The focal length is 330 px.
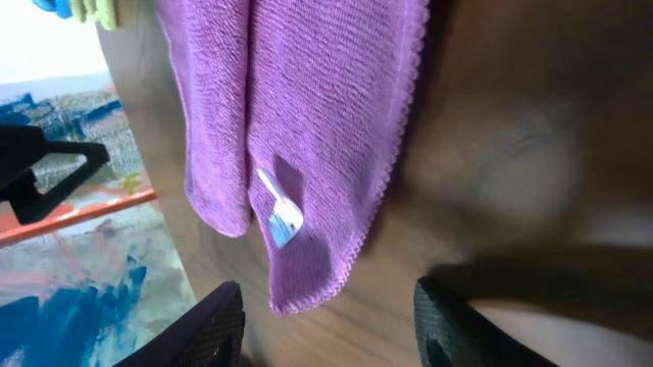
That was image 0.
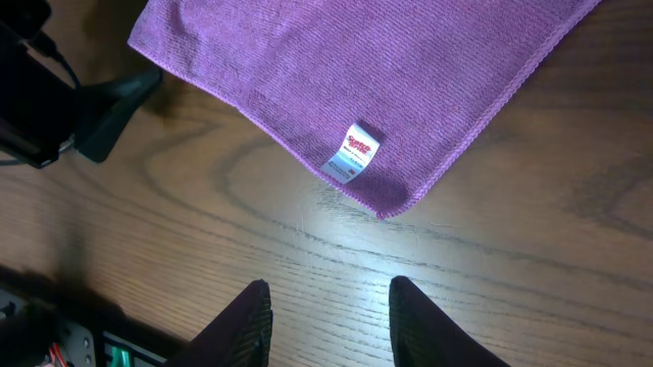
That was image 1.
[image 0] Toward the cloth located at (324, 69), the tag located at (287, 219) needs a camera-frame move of 0.016 m right, 0.048 m up and 0.052 m back.
